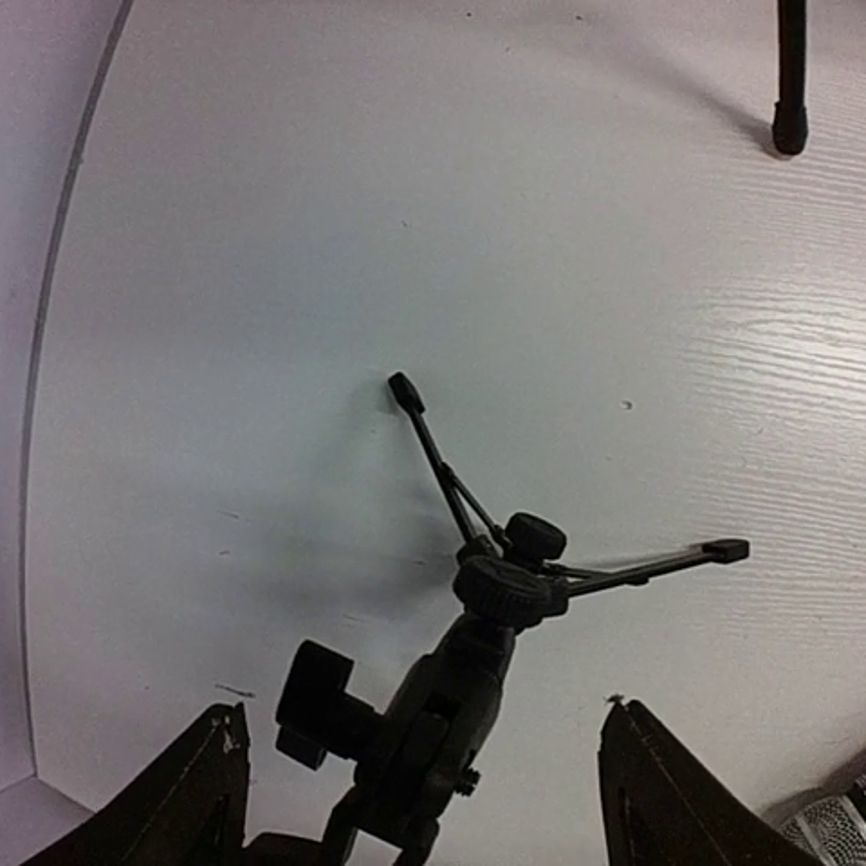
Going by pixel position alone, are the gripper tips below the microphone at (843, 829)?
no
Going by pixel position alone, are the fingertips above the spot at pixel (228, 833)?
yes
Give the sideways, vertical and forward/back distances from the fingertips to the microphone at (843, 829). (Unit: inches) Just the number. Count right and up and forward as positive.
(7.8, -6.8, 1.5)
